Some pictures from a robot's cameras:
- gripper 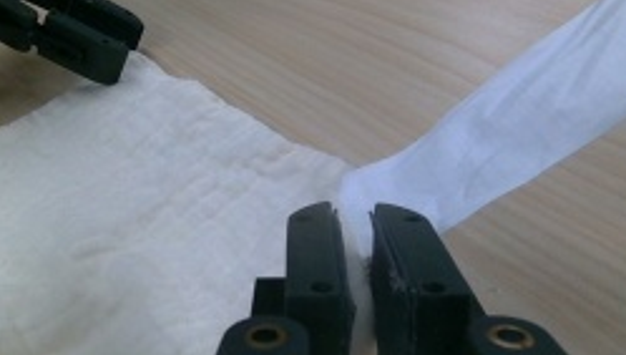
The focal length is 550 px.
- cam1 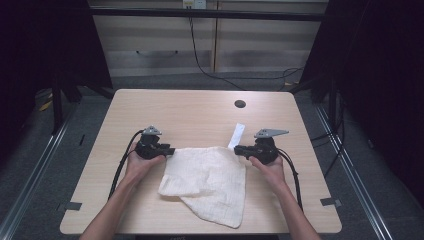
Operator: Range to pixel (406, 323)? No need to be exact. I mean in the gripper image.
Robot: About 8 centimetres.
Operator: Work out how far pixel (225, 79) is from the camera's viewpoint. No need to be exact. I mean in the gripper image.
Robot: Maybe 27 centimetres.
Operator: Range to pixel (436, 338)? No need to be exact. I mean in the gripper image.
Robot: Roughly 7 centimetres from the viewpoint.
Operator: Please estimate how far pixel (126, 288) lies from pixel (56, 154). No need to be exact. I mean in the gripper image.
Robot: Straight line: 10 centimetres.
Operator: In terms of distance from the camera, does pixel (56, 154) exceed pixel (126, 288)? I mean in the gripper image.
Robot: yes
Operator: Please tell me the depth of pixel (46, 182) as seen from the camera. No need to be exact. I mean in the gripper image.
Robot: Maybe 24 centimetres.
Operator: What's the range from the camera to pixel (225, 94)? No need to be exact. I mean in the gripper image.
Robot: Looks like 26 centimetres.
